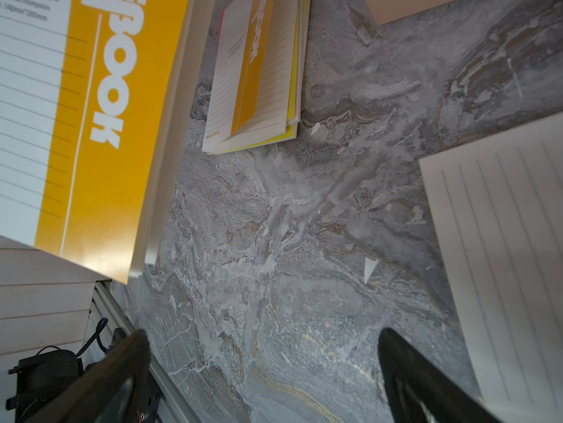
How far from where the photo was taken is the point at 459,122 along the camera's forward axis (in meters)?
0.170

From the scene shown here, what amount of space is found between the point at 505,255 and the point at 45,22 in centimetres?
29.0

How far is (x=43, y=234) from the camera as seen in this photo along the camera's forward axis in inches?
4.99

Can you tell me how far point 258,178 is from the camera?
28.1cm

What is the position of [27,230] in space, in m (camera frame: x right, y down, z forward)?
(-0.148, 0.010, 0.127)

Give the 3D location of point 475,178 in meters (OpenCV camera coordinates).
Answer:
(0.123, -0.020, 0.159)

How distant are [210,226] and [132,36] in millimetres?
232

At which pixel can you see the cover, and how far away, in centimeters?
(50, 127), 12.5 centimeters

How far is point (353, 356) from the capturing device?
7.43 inches

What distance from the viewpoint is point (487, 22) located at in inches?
6.66

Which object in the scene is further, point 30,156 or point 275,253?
point 275,253

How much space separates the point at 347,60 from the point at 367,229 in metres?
0.154

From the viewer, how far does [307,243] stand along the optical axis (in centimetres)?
22.8

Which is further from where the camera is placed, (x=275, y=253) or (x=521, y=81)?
(x=275, y=253)

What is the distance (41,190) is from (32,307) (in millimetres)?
597

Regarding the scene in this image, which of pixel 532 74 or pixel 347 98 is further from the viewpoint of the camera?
pixel 347 98

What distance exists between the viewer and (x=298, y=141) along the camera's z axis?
25.2 centimetres

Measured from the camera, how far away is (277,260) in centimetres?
24.7
